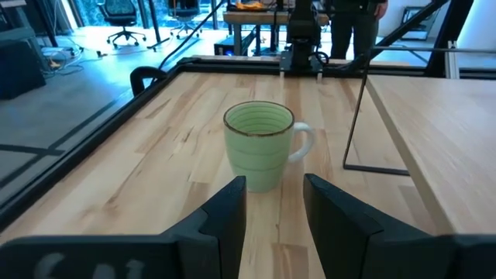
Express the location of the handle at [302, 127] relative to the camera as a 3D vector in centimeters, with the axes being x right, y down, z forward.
(6.9, -1.9, 33.5)
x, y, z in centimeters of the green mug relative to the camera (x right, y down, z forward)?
(1.4, -2.0, 34.4)
